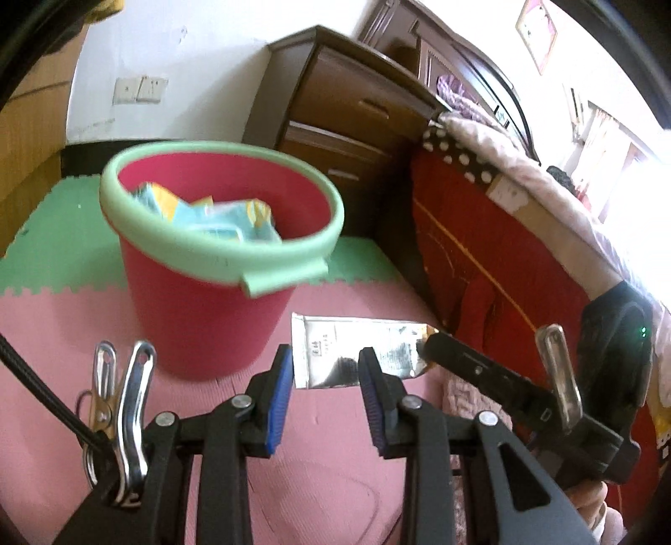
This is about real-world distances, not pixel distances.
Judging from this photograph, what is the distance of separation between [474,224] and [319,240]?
1.673ft

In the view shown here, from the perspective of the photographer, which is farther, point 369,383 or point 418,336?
point 418,336

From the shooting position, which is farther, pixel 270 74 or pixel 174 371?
pixel 270 74

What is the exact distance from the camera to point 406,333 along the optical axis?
0.157 meters

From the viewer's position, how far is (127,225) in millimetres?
125

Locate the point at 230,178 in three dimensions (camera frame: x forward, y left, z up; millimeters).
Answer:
(326, 134, 154)

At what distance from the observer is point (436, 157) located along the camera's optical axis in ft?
1.959

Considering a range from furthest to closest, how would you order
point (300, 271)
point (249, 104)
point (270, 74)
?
point (249, 104), point (270, 74), point (300, 271)

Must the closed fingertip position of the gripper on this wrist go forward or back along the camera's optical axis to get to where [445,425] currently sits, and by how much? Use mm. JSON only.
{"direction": "back", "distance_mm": 66}

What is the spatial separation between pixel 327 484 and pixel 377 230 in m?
0.745

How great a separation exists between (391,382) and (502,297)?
0.550 metres

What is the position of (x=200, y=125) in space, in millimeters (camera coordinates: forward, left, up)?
(653, 410, 533)

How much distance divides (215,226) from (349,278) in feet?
1.318

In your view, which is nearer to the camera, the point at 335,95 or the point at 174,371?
the point at 174,371

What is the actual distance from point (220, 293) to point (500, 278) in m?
0.573

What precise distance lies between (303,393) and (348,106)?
593 millimetres

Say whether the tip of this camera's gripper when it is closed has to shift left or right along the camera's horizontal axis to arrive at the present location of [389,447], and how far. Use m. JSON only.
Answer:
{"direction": "right", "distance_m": 0.020}

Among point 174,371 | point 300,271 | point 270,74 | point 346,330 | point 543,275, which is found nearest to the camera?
point 346,330

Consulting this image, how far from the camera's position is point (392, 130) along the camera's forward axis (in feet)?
1.885

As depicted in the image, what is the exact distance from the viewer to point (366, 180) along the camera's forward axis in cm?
67.2

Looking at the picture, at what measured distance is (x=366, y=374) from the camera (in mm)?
104

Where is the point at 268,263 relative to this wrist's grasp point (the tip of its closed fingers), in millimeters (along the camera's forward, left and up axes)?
(39, 38, 51)

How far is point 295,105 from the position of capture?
441 millimetres

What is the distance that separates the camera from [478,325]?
51.3 centimetres

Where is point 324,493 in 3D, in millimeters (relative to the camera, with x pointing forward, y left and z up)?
(258, 0, -273)

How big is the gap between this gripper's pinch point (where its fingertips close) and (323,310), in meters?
0.390

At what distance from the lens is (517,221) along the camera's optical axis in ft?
1.461
